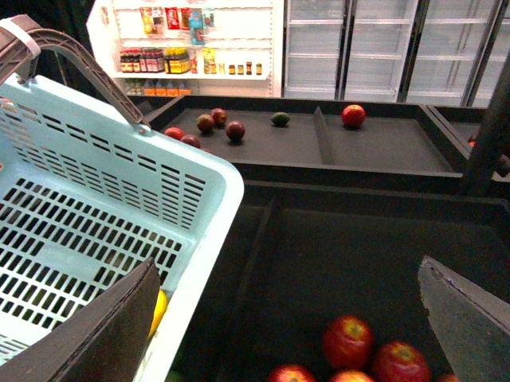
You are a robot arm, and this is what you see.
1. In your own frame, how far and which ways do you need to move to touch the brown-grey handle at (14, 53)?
The brown-grey handle at (14, 53) is 7.3 inches to the left, 1.7 inches up and 6.9 inches forward.
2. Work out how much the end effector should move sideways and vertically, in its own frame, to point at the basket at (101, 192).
The alignment correction needed for the basket at (101, 192) in gripper coordinates is 9.3 inches to the left and 6.3 inches down.
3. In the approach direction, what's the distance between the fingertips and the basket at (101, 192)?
Approximately 12.9 inches.
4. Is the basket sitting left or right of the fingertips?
Left, no doubt.
